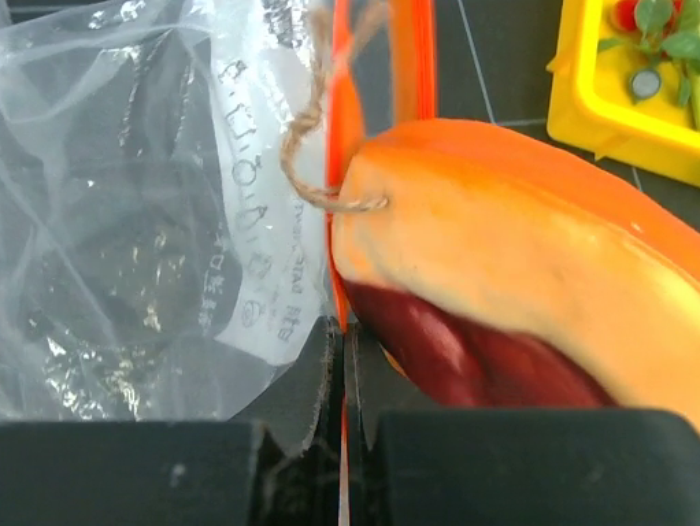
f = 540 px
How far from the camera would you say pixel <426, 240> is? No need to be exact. 0.11 m from the camera.
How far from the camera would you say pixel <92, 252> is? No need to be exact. 0.30 m from the camera.
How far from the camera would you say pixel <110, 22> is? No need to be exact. 0.33 m from the camera.
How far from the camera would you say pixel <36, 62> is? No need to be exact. 0.31 m from the camera.
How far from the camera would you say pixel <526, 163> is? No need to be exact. 0.11 m from the camera.
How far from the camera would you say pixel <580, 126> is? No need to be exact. 0.36 m from the camera.
